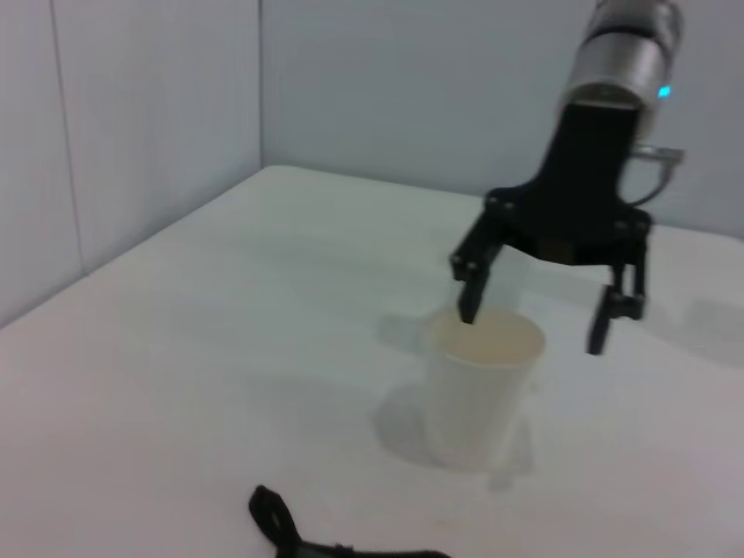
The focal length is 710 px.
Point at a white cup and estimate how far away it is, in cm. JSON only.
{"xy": [481, 365], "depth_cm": 37.3}
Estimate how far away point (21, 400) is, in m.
0.44
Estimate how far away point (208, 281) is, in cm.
61.3
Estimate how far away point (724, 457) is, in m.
0.46
